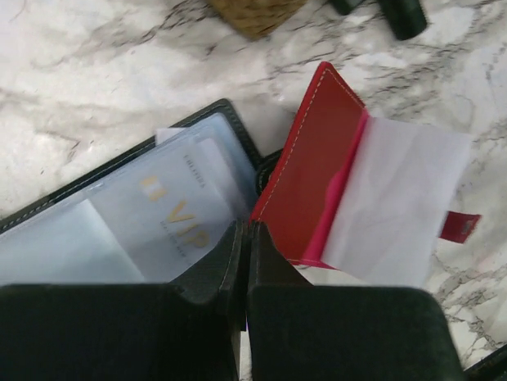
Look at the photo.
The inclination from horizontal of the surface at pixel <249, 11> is 87°.
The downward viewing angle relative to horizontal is 69°.
